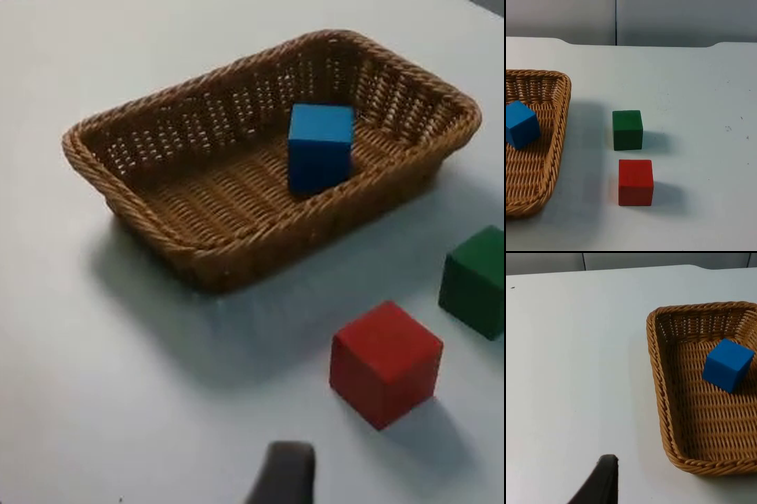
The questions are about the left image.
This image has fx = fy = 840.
<question>Grasp planning: width of the red cube at <386, 360>, in centimetres?</question>
<answer>Approximately 7.2 centimetres.</answer>
<question>how far away is the green cube at <491, 279> from the red cube at <386, 360>
Give it in centimetres.</question>
<answer>approx 10.6 centimetres</answer>
